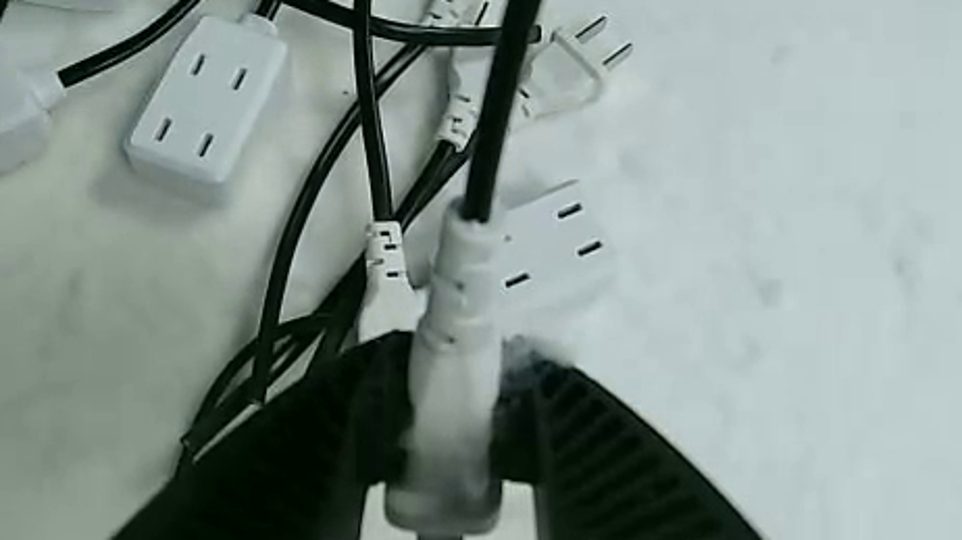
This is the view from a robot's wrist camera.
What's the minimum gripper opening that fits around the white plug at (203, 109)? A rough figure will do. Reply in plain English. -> Close to 1 inch.
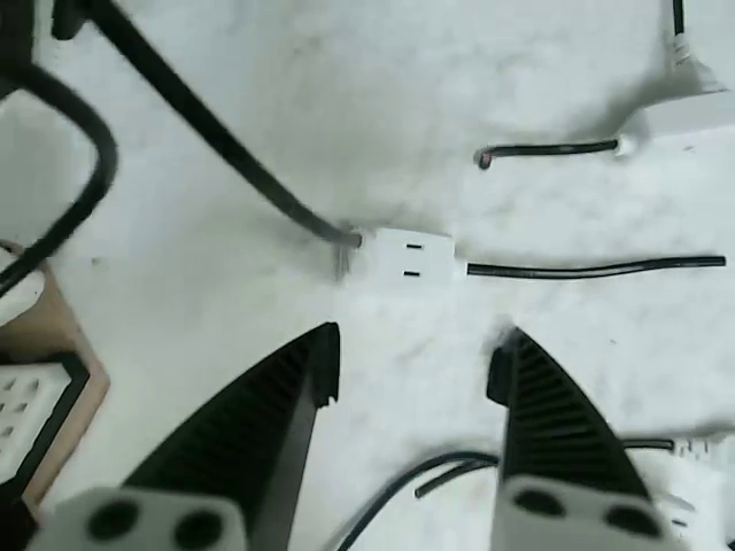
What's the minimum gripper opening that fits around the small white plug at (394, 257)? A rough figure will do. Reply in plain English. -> Close to 1 inch.
